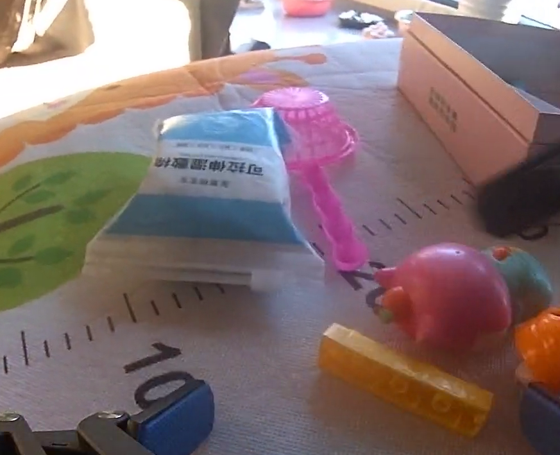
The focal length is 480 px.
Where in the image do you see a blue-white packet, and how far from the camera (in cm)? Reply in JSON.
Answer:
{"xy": [219, 189], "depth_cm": 19.5}

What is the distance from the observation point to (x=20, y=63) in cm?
74.8

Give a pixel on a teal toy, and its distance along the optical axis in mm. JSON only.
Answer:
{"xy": [524, 276], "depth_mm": 170}

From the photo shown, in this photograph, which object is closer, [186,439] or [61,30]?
[186,439]

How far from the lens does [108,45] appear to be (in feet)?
2.577

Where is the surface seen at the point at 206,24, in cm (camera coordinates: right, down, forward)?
(-15.9, -40.4, 90.1)

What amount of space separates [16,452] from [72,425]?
3.26 inches

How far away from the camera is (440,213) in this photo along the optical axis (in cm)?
24.8

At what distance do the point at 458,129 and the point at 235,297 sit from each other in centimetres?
17.1

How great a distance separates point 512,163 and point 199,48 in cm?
83.1

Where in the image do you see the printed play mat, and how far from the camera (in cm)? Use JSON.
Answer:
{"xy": [43, 346], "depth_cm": 18.2}

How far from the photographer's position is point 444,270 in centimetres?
16.0

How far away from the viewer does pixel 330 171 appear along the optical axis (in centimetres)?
28.1

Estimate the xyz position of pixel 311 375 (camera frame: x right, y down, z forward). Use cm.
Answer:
(1.1, 5.4, 17.1)

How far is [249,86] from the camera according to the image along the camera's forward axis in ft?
1.242

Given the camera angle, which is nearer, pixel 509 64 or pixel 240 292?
pixel 240 292

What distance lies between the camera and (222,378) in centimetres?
17.1

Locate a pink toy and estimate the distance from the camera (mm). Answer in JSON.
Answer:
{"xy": [450, 305], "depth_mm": 157}

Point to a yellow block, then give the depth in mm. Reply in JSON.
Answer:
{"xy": [405, 382], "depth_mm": 150}

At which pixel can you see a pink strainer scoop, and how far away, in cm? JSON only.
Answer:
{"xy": [322, 160], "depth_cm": 28.0}

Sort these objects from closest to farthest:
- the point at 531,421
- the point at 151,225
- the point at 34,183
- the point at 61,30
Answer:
1. the point at 531,421
2. the point at 151,225
3. the point at 34,183
4. the point at 61,30

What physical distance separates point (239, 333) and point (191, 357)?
0.022 metres

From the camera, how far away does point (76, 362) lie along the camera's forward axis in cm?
17.6
